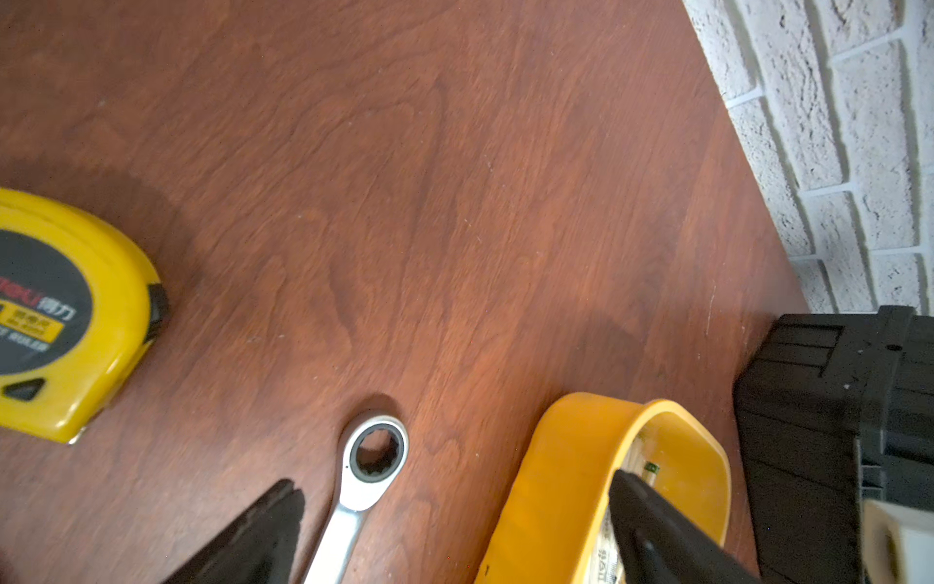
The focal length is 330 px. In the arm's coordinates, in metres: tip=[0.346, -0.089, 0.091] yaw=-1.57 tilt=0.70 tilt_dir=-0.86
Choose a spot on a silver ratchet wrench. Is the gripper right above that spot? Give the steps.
Silver ratchet wrench: at (365, 479)
Where the gripper would land: (378, 403)
Error right in the picture ≈ -0.009 m
Error up in the picture ≈ -0.028 m
Picture right, in the arm's axes = (cos(yaw), sin(yaw)) = (cos(-1.57), sin(-1.57)) = (0.001, -1.000)
Picture up, in the arm's axes = (-sin(yaw), cos(yaw)) = (1.000, 0.001)
Move = error right * picture right + error up * picture up = -0.009 * (0.001, -1.000) + (-0.028) * (1.000, 0.001) = (-0.028, 0.009) m
New position = tip + move = (0.346, -0.089) + (-0.028, 0.009) = (0.318, -0.080) m
Length of the move = sqrt((-0.028)^2 + 0.009^2) = 0.029 m
Lined up (within 0.02 m)? 0.029 >= 0.02, so no
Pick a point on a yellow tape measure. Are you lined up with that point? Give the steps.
Yellow tape measure: at (82, 295)
Where the gripper would land: (378, 403)
Error right in the picture ≈ -0.090 m
Error up in the picture ≈ 0.051 m
Picture right, in the arm's axes = (cos(yaw), sin(yaw)) = (cos(-1.57), sin(-1.57)) = (0.001, -1.000)
Picture up, in the arm's axes = (-sin(yaw), cos(yaw)) = (1.000, 0.001)
Move = error right * picture right + error up * picture up = -0.090 * (0.001, -1.000) + 0.051 * (1.000, 0.001) = (0.051, 0.090) m
New position = tip + move = (0.346, -0.089) + (0.051, 0.090) = (0.397, 0.001) m
Length of the move = sqrt(0.051^2 + 0.090^2) = 0.103 m
Lined up (within 0.02 m)? 0.103 >= 0.02, so no
